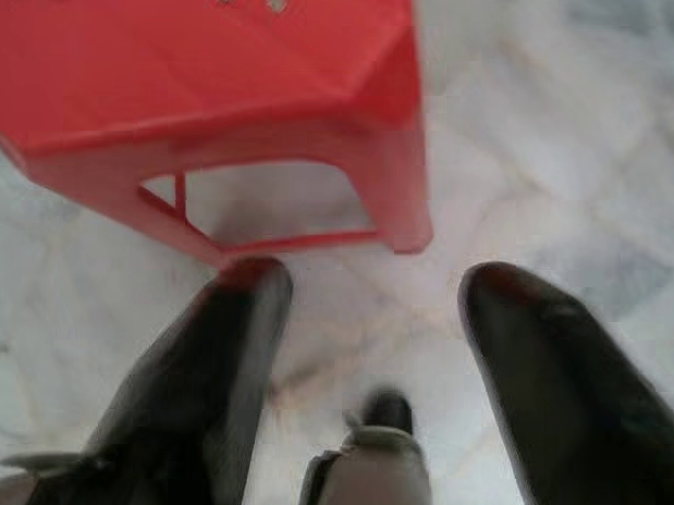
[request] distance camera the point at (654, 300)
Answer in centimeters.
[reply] 60.0 centimetres
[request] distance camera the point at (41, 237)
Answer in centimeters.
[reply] 71.3 centimetres
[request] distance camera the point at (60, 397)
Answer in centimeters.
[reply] 68.4 centimetres
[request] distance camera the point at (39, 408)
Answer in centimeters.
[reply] 68.6 centimetres
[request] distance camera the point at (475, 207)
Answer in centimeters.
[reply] 63.6 centimetres
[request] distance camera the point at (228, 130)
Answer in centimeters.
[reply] 22.6 centimetres
